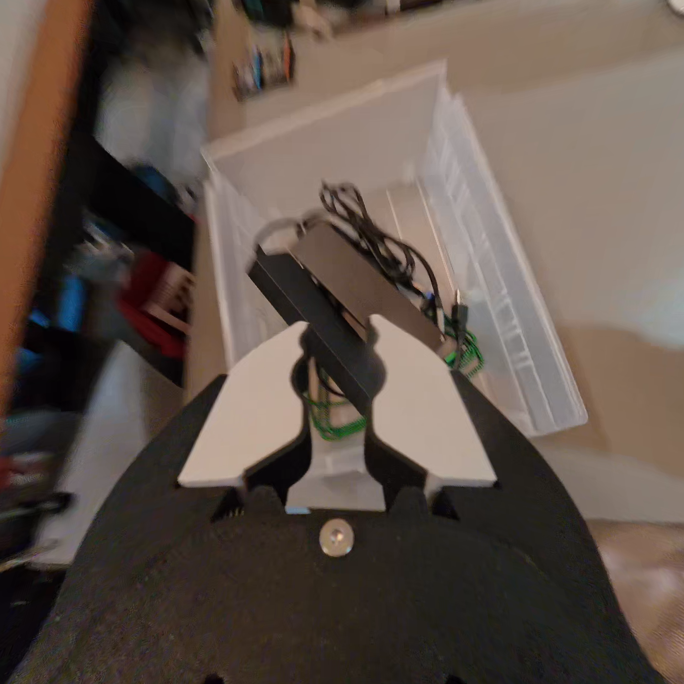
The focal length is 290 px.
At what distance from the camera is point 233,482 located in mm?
63

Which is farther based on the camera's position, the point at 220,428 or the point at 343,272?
the point at 343,272

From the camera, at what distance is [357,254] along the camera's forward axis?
10.27 inches

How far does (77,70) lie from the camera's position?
10.74 inches

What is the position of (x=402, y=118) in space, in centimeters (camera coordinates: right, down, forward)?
(5.4, -19.8, 25.4)

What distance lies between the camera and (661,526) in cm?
29.1

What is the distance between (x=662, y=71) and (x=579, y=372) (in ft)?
1.06

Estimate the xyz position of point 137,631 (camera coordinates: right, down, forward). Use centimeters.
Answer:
(-2.9, 4.1, 4.0)

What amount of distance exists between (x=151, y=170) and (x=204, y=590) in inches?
66.35

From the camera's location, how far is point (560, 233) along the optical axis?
11.13 inches

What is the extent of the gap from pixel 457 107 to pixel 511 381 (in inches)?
8.41

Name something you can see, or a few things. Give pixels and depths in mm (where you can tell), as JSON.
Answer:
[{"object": "slim black hub", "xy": [296, 296], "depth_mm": 244}, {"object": "green braided cable", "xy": [331, 429]}]

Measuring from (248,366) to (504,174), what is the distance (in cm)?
34.5

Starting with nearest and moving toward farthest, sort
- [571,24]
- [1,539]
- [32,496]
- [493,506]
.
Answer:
1. [493,506]
2. [1,539]
3. [32,496]
4. [571,24]

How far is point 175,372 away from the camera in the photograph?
1.03m

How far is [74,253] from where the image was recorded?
27.3 cm

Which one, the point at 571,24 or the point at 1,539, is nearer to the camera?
the point at 1,539

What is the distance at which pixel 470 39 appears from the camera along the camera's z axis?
1.118 feet
